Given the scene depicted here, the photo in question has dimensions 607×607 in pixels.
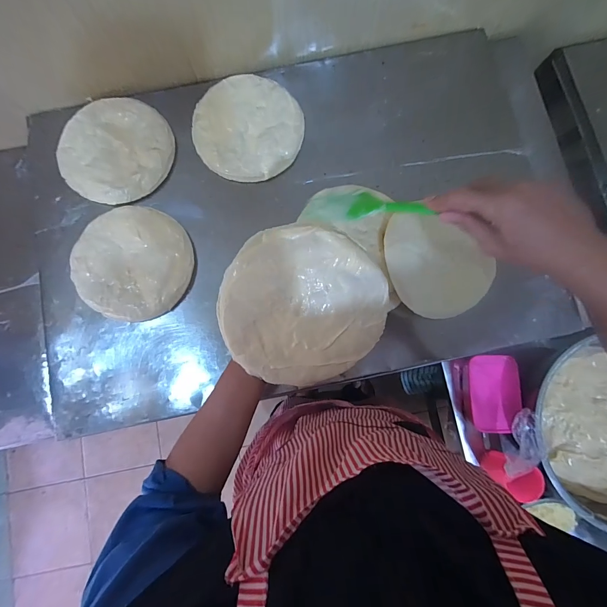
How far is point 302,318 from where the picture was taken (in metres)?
0.39

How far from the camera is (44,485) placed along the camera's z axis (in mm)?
1264

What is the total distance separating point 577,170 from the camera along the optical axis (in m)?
0.74

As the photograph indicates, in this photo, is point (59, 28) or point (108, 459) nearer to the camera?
point (59, 28)

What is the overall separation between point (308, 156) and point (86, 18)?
392 millimetres

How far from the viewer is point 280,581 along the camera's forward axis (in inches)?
7.78

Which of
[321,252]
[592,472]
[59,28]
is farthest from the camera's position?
[592,472]

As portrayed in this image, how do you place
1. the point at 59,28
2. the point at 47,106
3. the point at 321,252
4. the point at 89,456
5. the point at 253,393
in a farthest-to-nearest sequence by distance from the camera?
the point at 89,456, the point at 47,106, the point at 59,28, the point at 253,393, the point at 321,252

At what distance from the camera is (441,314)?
54.2 cm

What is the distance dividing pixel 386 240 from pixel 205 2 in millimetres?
460

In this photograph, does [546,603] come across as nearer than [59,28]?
Yes

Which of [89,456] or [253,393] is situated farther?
[89,456]

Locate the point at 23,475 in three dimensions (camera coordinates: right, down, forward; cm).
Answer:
(-107.4, 66.0, 125.4)

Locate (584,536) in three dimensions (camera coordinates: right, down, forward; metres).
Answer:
(0.580, 0.481, 0.675)

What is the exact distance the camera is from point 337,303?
0.39 meters

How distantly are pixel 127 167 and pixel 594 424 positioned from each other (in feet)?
3.50

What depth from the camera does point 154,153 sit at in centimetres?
59.7

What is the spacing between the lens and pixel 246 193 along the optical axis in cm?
59.7

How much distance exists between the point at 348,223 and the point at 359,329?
209 millimetres

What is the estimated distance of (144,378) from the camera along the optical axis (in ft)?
1.82

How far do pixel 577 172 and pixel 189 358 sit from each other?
925 mm

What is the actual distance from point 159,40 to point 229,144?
0.19m

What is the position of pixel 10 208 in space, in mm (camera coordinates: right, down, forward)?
(-712, -231, 795)
